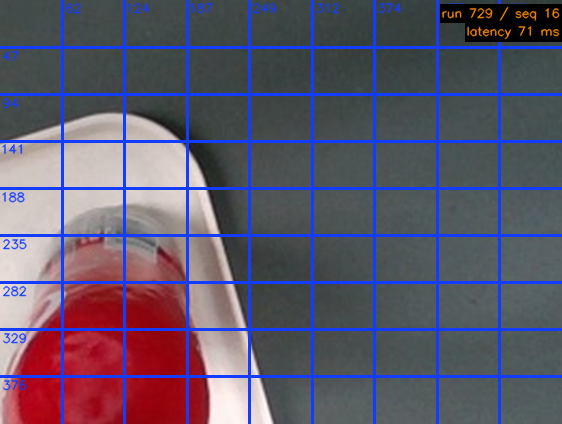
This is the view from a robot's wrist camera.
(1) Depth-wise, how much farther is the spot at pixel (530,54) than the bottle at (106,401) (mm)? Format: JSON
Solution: {"value_mm": 141}
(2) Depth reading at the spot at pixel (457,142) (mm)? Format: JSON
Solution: {"value_mm": 308}
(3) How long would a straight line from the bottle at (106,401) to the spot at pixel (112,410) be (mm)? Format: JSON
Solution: {"value_mm": 2}
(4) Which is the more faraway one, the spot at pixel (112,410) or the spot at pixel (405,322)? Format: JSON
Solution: {"value": "spot at pixel (405,322)"}
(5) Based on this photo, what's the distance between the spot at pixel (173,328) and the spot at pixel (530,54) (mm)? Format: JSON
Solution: {"value_mm": 179}
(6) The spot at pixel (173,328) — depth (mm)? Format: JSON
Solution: {"value_mm": 192}
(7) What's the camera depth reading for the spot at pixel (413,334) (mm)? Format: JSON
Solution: {"value_mm": 311}
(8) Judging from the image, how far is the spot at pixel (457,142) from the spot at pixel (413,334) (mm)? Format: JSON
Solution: {"value_mm": 71}
